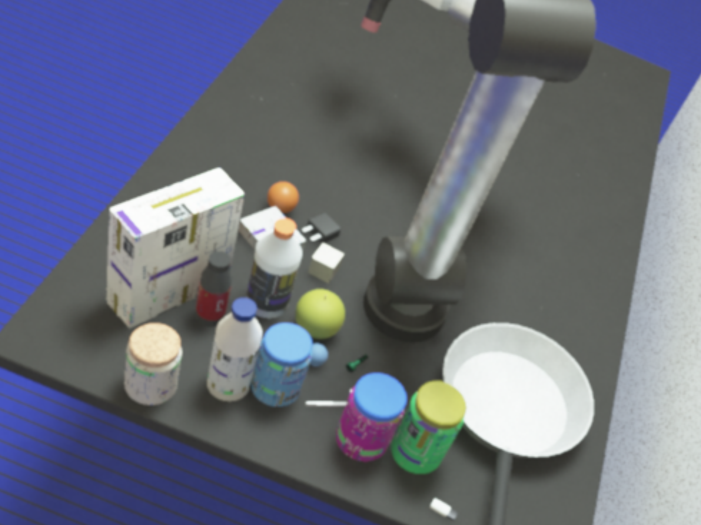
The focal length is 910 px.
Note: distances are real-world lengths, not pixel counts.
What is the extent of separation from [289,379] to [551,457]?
16.32 inches

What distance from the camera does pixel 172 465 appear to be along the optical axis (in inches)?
85.71

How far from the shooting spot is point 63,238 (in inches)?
101.22

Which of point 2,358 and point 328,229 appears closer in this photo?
point 2,358

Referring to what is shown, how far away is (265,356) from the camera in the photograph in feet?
4.02

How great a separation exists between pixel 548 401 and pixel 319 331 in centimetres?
37.6

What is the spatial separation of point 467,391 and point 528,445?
0.12 m

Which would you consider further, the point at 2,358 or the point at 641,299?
the point at 641,299

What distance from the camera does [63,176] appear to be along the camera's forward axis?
8.940 feet

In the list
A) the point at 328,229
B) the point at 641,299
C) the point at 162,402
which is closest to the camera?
the point at 162,402

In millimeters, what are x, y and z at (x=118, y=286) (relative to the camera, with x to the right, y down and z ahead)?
(-321, 35, 1292)

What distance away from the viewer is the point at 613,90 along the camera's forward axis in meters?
2.05

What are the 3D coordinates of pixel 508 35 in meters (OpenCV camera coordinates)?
(0.173, -0.248, 0.992)

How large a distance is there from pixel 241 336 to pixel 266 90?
2.334 feet

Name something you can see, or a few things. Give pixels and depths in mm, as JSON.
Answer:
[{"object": "plug", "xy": [322, 228], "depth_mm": 1513}, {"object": "pan", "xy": [517, 401], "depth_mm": 1381}, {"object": "jar", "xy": [282, 365], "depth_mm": 1215}, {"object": "bottle", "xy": [235, 352], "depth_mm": 1195}]

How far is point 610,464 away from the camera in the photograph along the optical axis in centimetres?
156.2

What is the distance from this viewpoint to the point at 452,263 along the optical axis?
4.445ft

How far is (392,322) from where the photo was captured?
1393 mm
